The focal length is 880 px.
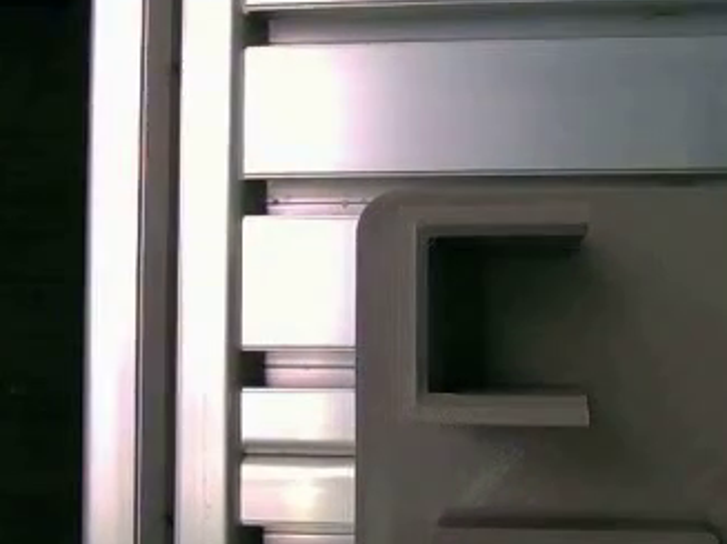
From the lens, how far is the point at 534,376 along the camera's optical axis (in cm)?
18.8

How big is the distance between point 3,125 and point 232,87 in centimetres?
99.5

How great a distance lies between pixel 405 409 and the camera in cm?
15.2

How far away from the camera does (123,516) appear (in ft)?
0.672

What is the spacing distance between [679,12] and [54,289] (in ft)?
3.251

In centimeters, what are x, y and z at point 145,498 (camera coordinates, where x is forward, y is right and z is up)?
(20.5, -5.0, -5.2)

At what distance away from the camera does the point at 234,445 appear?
20.3cm

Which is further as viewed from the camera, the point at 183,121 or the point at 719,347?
the point at 183,121

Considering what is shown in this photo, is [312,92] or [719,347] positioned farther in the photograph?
[312,92]

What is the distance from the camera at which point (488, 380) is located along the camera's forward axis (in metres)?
0.188

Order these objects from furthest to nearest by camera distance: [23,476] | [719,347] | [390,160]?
[23,476], [390,160], [719,347]

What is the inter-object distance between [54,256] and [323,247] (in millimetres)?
950

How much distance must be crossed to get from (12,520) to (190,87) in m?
0.990

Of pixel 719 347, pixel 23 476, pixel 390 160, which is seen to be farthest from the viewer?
pixel 23 476

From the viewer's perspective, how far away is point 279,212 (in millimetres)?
208

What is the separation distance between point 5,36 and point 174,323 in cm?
103.5

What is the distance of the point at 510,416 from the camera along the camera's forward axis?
151 mm

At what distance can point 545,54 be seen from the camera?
19.7 centimetres

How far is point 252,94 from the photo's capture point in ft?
0.682

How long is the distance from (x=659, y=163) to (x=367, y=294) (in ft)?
0.232

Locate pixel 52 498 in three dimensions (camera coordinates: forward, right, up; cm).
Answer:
(105.9, -36.5, -26.8)

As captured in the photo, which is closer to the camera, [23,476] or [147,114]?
[147,114]

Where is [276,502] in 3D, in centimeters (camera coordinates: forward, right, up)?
(20.1, -1.9, -5.3)
